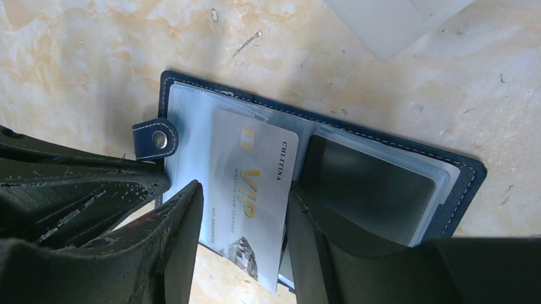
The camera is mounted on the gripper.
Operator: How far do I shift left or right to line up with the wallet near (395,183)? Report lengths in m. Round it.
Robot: right by 0.06
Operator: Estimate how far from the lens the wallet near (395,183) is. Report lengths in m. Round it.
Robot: 0.12
